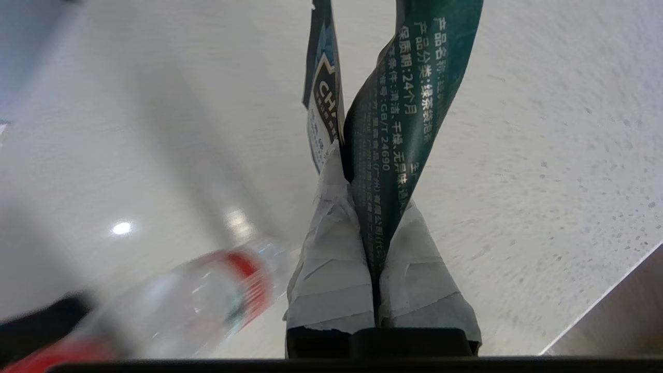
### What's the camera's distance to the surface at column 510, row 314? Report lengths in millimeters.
268 mm.

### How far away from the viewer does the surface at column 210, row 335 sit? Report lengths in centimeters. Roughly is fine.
21 cm.

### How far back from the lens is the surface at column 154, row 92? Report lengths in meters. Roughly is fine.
0.36 m.

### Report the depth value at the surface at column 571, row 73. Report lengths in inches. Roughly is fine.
10 in.

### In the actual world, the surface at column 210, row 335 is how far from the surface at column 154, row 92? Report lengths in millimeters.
278 mm.

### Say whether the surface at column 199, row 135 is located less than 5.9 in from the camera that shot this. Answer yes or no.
No.

